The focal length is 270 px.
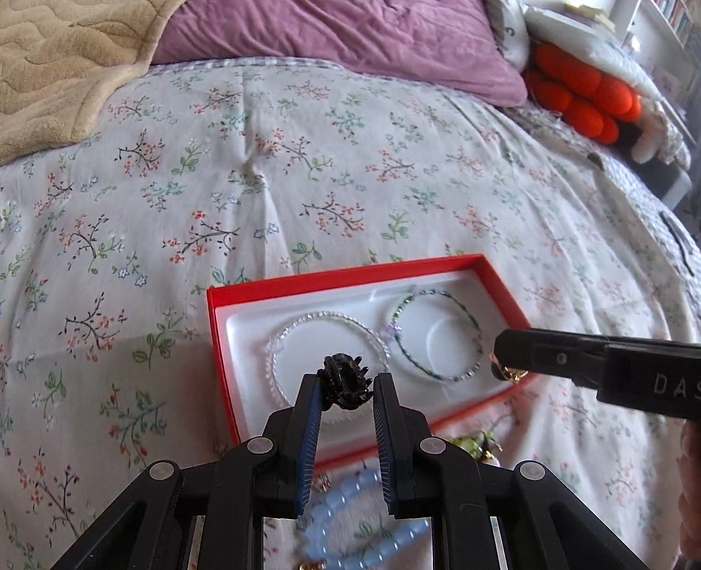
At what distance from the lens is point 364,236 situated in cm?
26.4

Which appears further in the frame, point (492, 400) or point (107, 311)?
point (107, 311)

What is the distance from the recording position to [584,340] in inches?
4.09

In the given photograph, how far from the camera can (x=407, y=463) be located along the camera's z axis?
7.0 cm

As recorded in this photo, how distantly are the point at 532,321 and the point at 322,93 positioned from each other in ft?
1.15

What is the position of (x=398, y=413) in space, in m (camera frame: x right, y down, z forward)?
(0.015, 0.036, 0.090)

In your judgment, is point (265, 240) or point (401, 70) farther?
point (401, 70)

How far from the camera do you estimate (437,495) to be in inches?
2.45

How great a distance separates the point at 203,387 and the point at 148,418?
0.128 feet

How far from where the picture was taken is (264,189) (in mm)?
263

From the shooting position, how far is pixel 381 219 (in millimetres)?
279

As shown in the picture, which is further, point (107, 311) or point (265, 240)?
point (265, 240)

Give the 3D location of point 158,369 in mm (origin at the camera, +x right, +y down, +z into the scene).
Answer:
(-112, 44, 158)

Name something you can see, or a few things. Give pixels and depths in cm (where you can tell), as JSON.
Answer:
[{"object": "blue bead bracelet", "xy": [345, 517]}, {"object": "purple pillow", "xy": [350, 34], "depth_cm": 43.5}, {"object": "black spiky ornament", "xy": [344, 386], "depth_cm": 11.5}, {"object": "red box", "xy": [223, 350], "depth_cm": 14.0}, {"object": "clear bead bracelet", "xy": [306, 322]}, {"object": "green bead bracelet", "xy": [443, 298]}]

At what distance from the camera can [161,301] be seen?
7.22 inches

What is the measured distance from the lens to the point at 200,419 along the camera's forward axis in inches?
5.93

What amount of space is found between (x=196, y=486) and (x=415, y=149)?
0.38 meters
